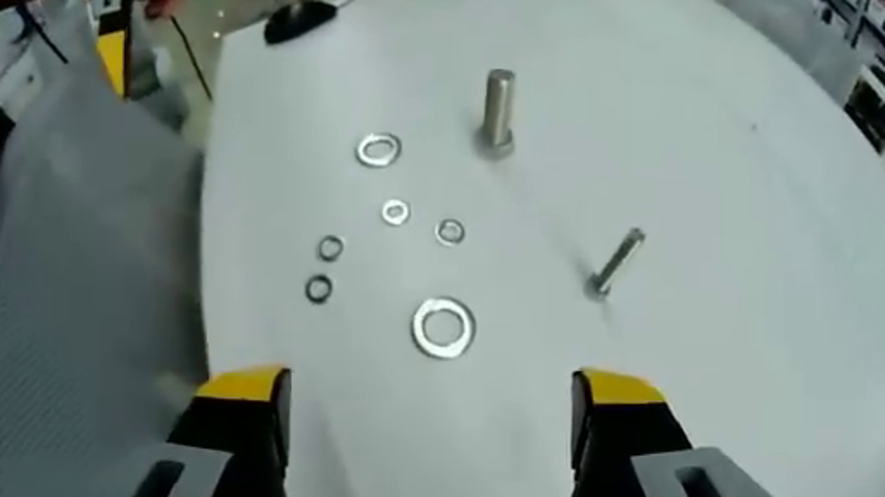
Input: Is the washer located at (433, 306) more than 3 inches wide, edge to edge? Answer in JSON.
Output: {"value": false}
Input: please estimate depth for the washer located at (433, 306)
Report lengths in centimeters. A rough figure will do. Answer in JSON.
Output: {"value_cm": 20}
